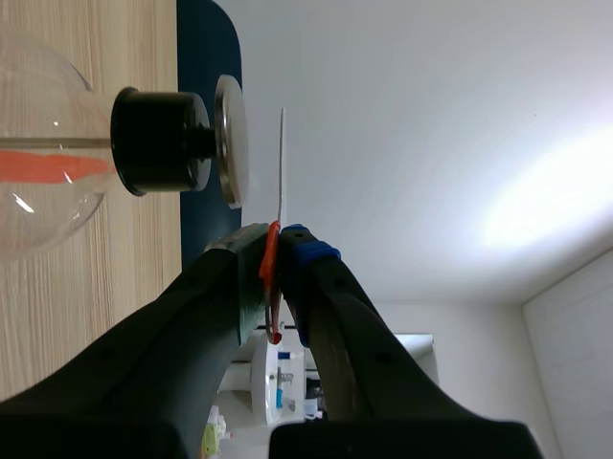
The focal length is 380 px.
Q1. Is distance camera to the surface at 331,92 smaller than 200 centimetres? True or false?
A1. true

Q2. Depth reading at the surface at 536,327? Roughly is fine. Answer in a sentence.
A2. I'd estimate 237 centimetres.

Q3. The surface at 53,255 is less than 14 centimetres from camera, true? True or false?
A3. false

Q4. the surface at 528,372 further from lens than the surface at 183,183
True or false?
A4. true

